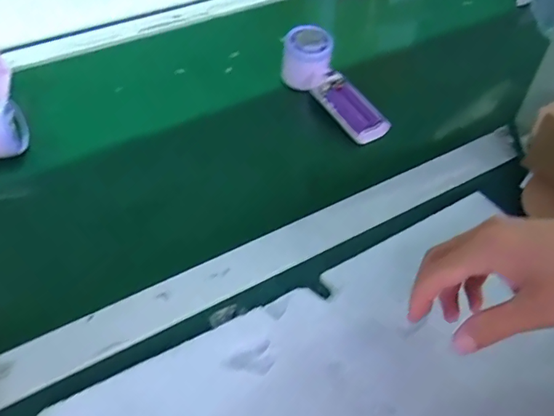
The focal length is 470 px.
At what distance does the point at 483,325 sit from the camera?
281mm

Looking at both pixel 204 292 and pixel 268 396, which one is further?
pixel 204 292

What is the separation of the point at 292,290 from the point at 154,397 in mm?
125

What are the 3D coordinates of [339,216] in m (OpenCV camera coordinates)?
(0.060, 0.008, 0.453)

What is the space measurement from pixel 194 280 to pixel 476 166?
297 mm

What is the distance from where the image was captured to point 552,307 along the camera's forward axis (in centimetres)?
26.6

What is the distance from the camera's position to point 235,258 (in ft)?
1.337

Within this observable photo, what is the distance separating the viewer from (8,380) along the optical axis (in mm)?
336

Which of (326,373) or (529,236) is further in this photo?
(326,373)

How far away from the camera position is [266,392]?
322 millimetres

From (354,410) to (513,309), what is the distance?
0.405ft

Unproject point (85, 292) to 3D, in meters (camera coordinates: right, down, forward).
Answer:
(-0.234, 0.104, 0.575)

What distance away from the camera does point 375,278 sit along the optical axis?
0.374 metres

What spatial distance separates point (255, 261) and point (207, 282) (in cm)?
4.6

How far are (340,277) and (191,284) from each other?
123 millimetres

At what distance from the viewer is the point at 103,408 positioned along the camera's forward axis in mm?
312

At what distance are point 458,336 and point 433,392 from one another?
60 mm

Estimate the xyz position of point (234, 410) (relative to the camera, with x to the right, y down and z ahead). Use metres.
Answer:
(-0.028, 0.135, 0.313)

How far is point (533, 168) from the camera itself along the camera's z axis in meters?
0.450

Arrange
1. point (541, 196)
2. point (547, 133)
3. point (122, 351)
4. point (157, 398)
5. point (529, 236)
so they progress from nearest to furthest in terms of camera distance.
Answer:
point (529, 236) → point (157, 398) → point (122, 351) → point (547, 133) → point (541, 196)

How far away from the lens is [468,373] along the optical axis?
330 millimetres

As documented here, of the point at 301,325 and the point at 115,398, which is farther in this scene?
the point at 301,325

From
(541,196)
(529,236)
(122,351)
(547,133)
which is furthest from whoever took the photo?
(541,196)
